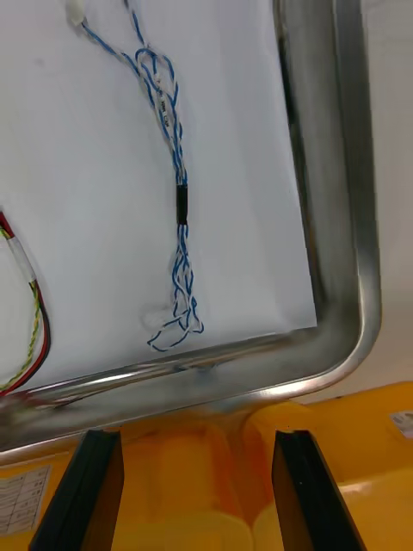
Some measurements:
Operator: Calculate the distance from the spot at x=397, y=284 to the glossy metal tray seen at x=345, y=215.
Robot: Approximately 7.5 cm.
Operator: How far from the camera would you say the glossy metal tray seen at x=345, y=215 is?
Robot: Depth: 14.9 cm.
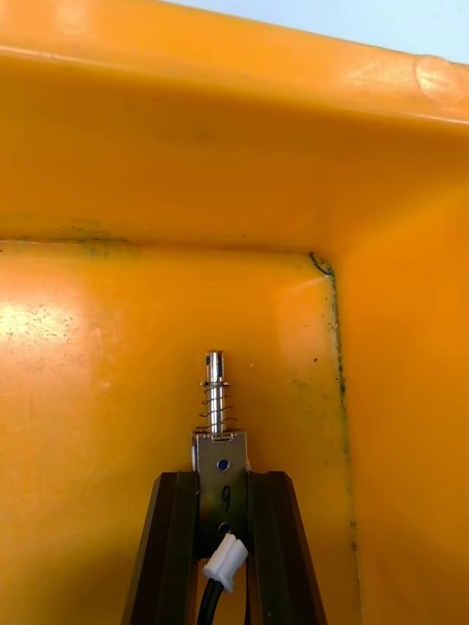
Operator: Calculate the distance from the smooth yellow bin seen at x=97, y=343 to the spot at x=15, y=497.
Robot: Approximately 4.4 cm.
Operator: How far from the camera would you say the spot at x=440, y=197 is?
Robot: Depth: 9.1 cm.
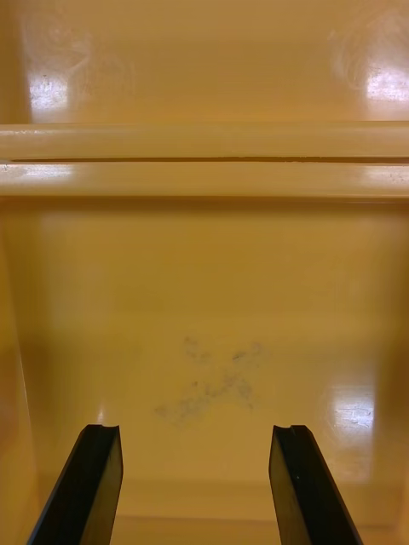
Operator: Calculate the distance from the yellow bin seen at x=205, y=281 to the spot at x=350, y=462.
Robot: Approximately 19.1 cm.
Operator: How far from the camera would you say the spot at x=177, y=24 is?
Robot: Depth: 19.2 cm.
